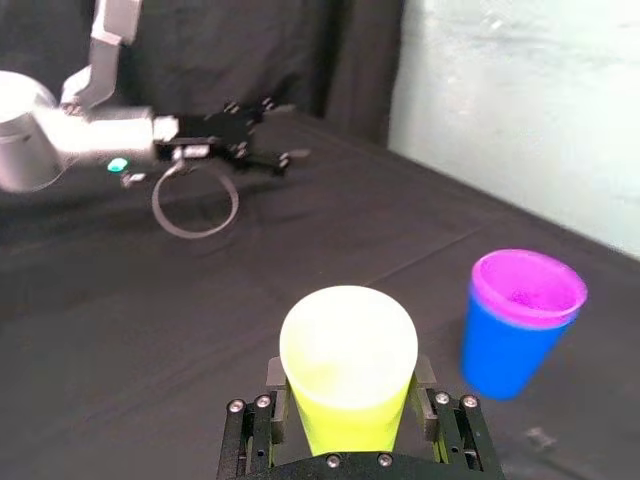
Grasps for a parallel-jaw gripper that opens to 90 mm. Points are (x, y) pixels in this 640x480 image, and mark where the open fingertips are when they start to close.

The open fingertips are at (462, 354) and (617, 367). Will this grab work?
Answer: No

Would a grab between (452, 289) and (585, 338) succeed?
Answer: Yes

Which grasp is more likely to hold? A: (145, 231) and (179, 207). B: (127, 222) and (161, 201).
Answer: A

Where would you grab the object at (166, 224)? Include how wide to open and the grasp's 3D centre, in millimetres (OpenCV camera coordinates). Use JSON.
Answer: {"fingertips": [[154, 228], [175, 213]], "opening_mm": 33, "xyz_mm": [-170, -28, 421]}

